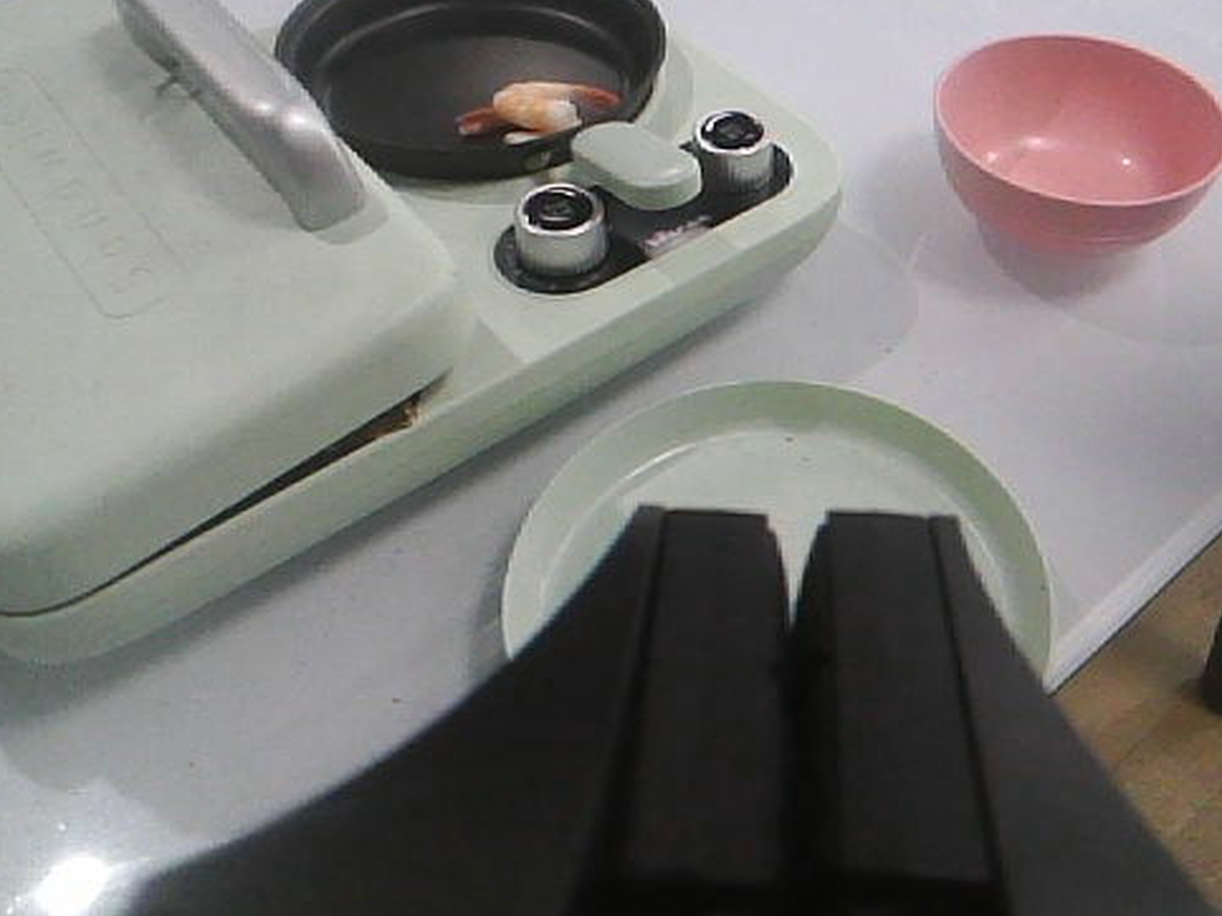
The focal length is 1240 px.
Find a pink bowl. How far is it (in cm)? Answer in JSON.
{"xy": [1081, 145], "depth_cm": 61.4}
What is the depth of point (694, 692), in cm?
8.7
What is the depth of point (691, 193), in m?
0.453
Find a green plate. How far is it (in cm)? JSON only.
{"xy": [788, 451], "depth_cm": 48.4}
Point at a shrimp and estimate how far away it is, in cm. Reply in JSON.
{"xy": [540, 107], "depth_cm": 52.1}
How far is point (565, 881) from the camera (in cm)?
6.4
